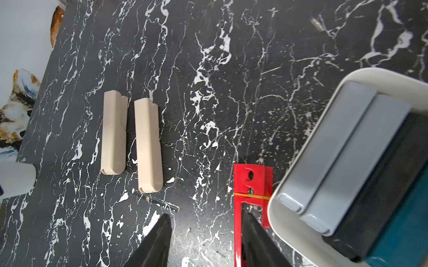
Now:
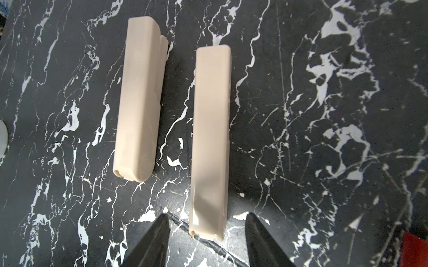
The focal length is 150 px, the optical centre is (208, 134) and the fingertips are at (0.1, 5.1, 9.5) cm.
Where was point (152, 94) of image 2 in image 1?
[119, 127]
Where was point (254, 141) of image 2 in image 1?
[172, 139]
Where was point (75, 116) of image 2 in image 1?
[79, 149]
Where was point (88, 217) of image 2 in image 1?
[89, 210]
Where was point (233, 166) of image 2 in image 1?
[164, 155]
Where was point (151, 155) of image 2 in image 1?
[122, 159]
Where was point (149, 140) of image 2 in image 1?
[119, 150]
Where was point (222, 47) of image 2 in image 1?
[144, 99]
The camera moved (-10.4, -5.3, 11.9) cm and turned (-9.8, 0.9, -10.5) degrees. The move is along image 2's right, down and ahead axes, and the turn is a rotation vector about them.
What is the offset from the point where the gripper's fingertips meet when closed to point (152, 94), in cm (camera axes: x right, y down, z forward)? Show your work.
Match in image 1: (119, 127)
Lens distortion: small
With the camera's turn undone = (119, 127) rotated by (9.8, -0.9, 10.5) degrees = (118, 84)
Disparity in x = 118 - 152 = -34 px
Pixels from centre = 118 - 208 = -90 px
Depth = (focal length × move right - pixels from centre × move ahead) / disparity = (150 × (-10.4) - (-90) × 11.9) / (-34) = (-1560 - (-1071)) / (-34) = -489 / (-34) = 14.4 cm
Right of the camera ≈ -5.4 cm
Down from the camera ≈ -3.6 cm
Offset = (right, down, depth) - fingertips = (-5.4, -3.6, 14.4) - (0.1, 5.1, 9.5) = (-5.5, -8.7, 4.9) cm
Between the fingers? no
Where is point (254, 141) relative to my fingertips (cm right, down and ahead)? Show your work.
Match in image 1: (172, 139)
Lens distortion: small
With the camera's turn undone = (172, 139) rotated by (9.8, -0.9, 10.5) degrees = (171, 106)
Disparity in x = 171 - 254 = -83 px
Pixels from centre = 171 - 208 = -37 px
Depth = (focal length × move right - pixels from centre × move ahead) / disparity = (150 × (-10.4) - (-37) × 11.9) / (-83) = (-1560 - (-440.3)) / (-83) = -1119.7 / (-83) = 13.5 cm
Right of the camera = (x - centre x) × depth / focal length = (254 - 208) × 13.5 / 150 = 4.1 cm
Down from the camera = (y - centre y) × depth / focal length = (141 - 134) × 13.5 / 150 = 0.6 cm
Offset = (right, down, depth) - fingertips = (4.1, 0.6, 13.5) - (0.1, 5.1, 9.5) = (4.0, -4.5, 4.0) cm
Between the fingers? no
